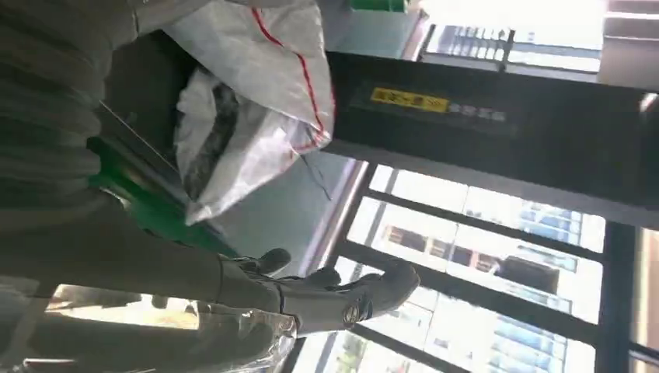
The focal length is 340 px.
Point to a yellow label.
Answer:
(409, 99)

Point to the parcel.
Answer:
(248, 100)

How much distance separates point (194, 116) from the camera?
34.8 centimetres

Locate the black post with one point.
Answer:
[481,155]

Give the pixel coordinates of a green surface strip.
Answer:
[147, 206]
